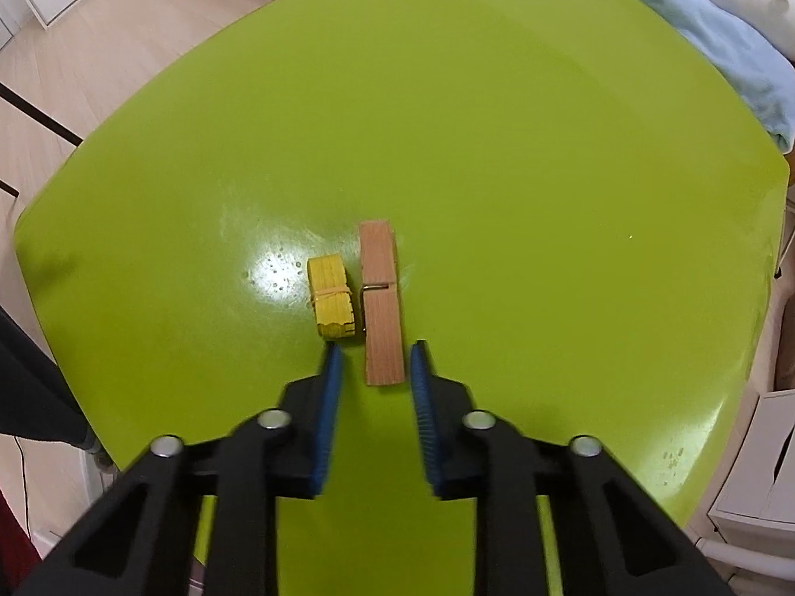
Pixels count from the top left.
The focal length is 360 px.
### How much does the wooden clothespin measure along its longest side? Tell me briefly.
Best guess, 2.3 in.

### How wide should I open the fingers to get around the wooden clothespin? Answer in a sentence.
My estimate is 0.5 in.

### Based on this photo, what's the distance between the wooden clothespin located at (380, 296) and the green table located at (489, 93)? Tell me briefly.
About 5.1 in, straight-line.

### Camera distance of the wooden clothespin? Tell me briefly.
Depth: 4.8 in.

